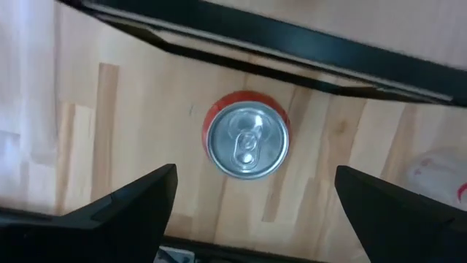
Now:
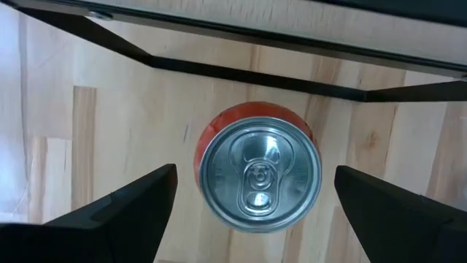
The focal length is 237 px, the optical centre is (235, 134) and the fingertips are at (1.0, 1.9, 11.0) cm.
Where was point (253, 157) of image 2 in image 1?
[244, 128]
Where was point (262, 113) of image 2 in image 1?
[254, 99]
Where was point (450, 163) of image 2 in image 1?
[403, 152]
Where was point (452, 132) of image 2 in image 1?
[407, 127]
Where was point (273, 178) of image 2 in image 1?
[256, 144]
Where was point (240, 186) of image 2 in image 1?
[233, 148]
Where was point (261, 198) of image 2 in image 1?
[247, 157]
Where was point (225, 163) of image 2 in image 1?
[224, 132]
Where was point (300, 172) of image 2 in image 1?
[275, 142]
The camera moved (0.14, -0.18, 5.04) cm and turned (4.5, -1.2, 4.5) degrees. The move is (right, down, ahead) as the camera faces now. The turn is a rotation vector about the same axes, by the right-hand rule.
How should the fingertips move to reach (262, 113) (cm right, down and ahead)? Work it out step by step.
Match in image 1: (254, 99)
Lens distortion: small
With the camera's turn undone = (254, 99) rotated by (-4.5, 1.2, -4.5) degrees = (257, 116)
Disparity in x = 257 - 262 = -5 px, too small to triangulate
Depth by eye ~ 10.5 cm
Right of the camera = (x - centre x) * depth / focal length = (262 - 235) * 10.5 / 237 = 1.2 cm
Down from the camera = (y - centre y) * depth / focal length = (113 - 134) * 10.5 / 237 = -0.9 cm
Offset = (right, down, depth) - fingertips = (1.2, -0.9, 10.5) - (1.0, 1.9, 11.0) = (0.2, -2.8, -0.5) cm
Between the fingers? no
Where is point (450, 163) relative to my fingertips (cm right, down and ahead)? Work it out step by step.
Match in image 1: (403, 152)
Lens distortion: small
With the camera's turn undone = (403, 152) rotated by (-4.5, 1.2, -4.5) degrees = (413, 157)
Disparity in x = 413 - 450 = -37 px
Pixels from centre = 413 - 235 = 178 px
Depth = (focal length * move right - pixels from centre * move ahead) / disparity = (237 * 0.14 - 178 * 5.04) / (-37) = (33.18 - 897.12) / (-37) = -863.94 / (-37) = 23.3 cm
Right of the camera ~ 21.4 cm
Down from the camera ~ 2.9 cm
Offset = (right, down, depth) - fingertips = (21.4, 2.9, 23.3) - (1.0, 1.9, 11.0) = (20.4, 1.0, 12.3) cm
Between the fingers? no
